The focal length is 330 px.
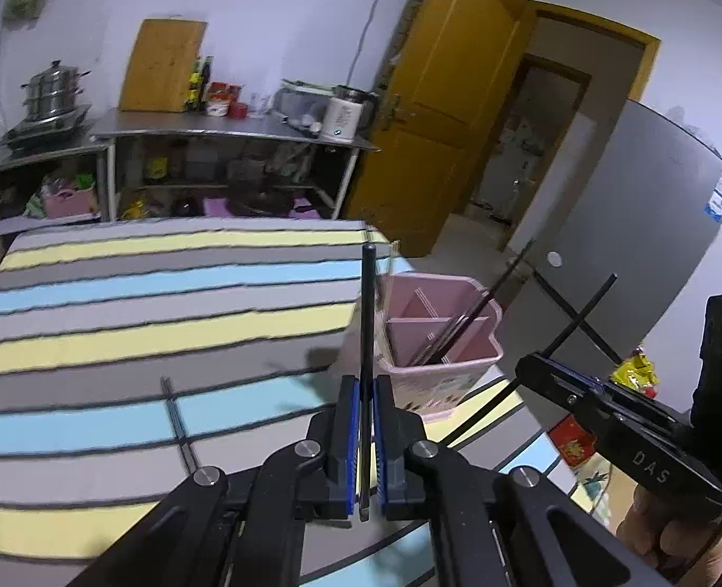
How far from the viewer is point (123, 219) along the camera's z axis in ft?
3.608

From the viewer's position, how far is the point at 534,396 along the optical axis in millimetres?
1145

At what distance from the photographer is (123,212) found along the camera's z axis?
1141mm

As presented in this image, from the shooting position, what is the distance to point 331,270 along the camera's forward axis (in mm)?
541

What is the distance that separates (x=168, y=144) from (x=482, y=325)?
4.781ft

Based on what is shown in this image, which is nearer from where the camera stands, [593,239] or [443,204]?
[593,239]

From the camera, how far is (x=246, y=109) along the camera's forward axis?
4.074ft

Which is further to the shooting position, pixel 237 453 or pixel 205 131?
pixel 205 131

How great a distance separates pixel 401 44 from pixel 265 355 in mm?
1615

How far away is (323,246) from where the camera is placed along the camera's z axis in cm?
59.6

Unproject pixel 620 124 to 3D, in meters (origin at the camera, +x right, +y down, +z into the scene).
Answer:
(0.861, -0.576, 0.716)

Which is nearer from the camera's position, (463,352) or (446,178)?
(463,352)

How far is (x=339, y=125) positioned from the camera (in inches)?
47.55

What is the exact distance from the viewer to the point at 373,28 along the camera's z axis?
4.316 feet

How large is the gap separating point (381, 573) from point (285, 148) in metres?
1.619

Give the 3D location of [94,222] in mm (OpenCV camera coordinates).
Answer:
(-981, -267, 874)

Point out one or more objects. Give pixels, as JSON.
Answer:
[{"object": "fridge", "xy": [653, 216]}]

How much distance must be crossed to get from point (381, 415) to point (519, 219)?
3.231 meters
